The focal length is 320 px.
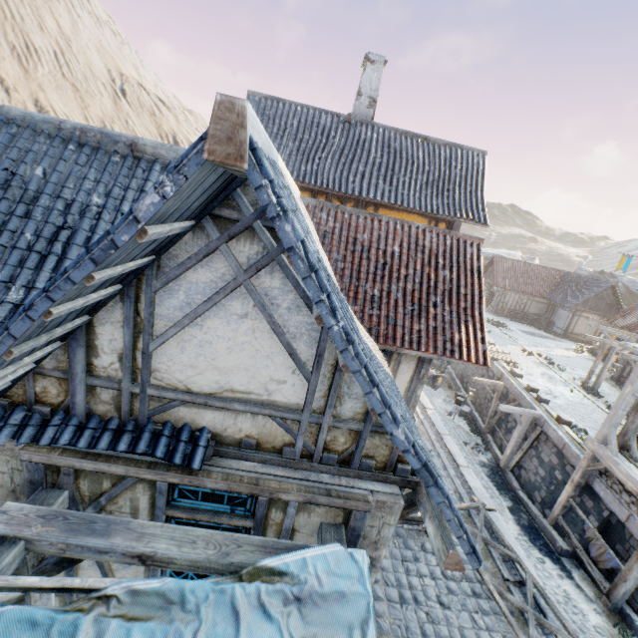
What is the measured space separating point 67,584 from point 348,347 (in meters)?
2.71

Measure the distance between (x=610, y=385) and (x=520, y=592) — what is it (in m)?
19.8

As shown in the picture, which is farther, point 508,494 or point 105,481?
point 508,494

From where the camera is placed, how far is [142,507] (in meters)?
3.27

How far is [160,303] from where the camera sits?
2869mm

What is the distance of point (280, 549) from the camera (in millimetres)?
2918

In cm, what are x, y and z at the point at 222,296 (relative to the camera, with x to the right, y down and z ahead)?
(-85, -20, 282)

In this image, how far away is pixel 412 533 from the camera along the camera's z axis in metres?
6.94

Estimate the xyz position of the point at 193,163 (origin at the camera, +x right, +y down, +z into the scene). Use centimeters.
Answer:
(-68, -85, 175)

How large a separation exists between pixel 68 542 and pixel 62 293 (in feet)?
7.10

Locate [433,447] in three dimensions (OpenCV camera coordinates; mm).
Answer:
(3584, 4022, 10016)

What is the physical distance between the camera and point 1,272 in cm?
362

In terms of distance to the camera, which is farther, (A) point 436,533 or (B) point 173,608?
(A) point 436,533

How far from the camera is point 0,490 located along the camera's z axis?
3.16 m

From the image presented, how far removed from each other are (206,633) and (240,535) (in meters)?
0.76

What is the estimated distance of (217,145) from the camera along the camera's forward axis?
1704 mm

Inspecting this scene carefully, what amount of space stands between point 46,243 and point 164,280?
7.43 ft

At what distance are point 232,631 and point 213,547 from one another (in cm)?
66

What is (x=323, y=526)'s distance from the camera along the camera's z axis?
10.9 feet

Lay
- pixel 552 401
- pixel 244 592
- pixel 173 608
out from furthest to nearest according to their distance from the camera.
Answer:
pixel 552 401
pixel 244 592
pixel 173 608

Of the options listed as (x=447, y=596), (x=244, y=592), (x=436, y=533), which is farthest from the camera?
(x=447, y=596)

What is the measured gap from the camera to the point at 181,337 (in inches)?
117
